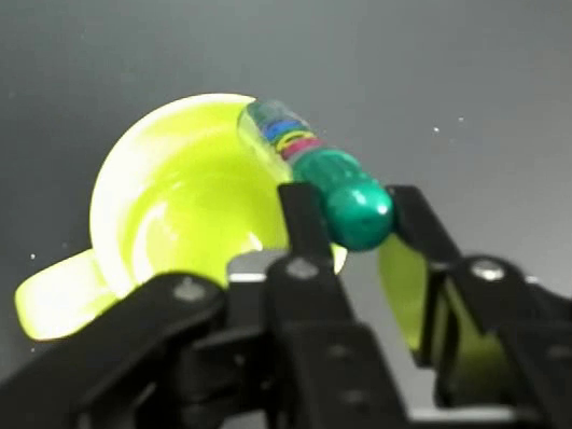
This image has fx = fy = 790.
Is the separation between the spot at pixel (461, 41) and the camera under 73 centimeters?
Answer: Yes.
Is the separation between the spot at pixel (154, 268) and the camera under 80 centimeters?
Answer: Yes.
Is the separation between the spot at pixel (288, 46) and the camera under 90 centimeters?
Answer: Yes.
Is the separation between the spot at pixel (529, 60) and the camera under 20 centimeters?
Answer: No.
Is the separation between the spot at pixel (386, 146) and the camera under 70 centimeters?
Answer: Yes.
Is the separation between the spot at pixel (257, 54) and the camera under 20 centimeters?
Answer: No.
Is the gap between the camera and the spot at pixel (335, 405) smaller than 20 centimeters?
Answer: Yes.
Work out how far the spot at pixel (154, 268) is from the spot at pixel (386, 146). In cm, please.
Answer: 12.2
